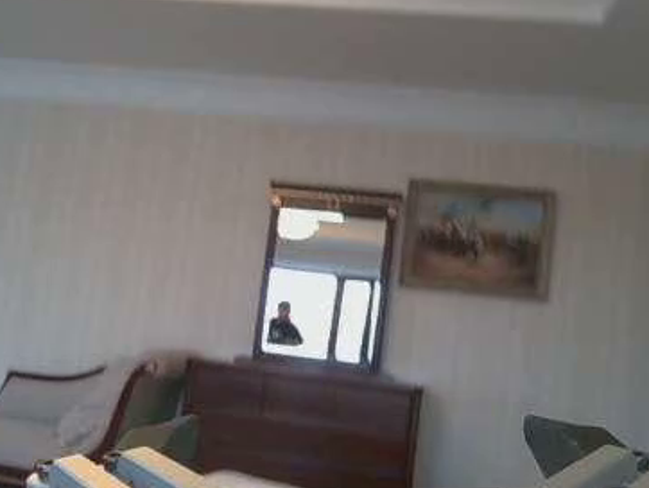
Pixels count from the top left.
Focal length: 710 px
how far is it the surface at x=276, y=43 to the surface at x=379, y=76
(in cm) Digits only.
Answer: 60
Of the surface at x=379, y=76 and the surface at x=488, y=40, which one is farther from the camera?
Answer: surface at x=379, y=76
Depth to the surface at x=445, y=253, please. (in cm) Digits only.
Answer: 382
Find the depth of the surface at x=276, y=43. (in cm) Digits only.
Answer: 352
How far off is the surface at x=219, y=343 from whoever took this picture in cm? Digits only.
Answer: 388
how much deeper in the frame is the surface at x=11, y=192 than the surface at x=359, y=420
(in cm) Digits only.
Answer: 86
